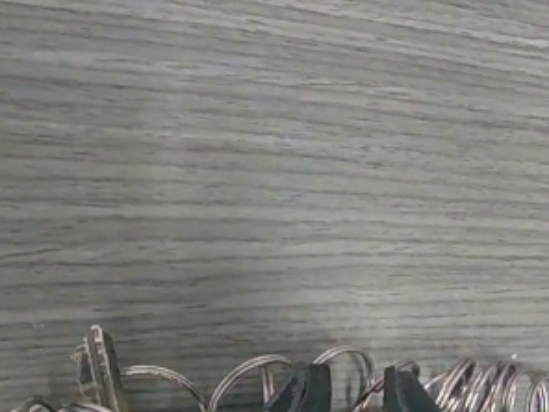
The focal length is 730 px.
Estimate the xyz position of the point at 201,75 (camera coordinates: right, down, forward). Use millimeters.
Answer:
(-15, -27, 160)

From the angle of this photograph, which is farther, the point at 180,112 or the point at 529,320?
the point at 529,320

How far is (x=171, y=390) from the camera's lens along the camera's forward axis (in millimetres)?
154

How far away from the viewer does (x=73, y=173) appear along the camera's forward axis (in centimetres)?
15.2

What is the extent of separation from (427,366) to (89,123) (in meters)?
0.093

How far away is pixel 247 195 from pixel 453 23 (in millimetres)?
66

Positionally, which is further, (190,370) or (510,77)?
(510,77)

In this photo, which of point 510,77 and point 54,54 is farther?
point 510,77

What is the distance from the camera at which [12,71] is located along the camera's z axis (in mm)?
150

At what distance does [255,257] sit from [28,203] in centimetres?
4.6

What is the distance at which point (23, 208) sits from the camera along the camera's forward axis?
149 mm

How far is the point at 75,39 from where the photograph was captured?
0.154 metres

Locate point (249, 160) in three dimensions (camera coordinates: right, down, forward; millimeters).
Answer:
(-5, -9, 162)

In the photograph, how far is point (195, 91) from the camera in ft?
0.524

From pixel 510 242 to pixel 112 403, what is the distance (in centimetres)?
10.2

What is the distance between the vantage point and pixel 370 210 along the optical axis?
0.553 ft

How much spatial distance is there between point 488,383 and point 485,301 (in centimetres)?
2.0

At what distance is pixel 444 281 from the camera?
17.3cm

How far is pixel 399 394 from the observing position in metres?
0.120

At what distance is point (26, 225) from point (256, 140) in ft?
0.163

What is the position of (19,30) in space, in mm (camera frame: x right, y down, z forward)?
(-48, -33, 151)
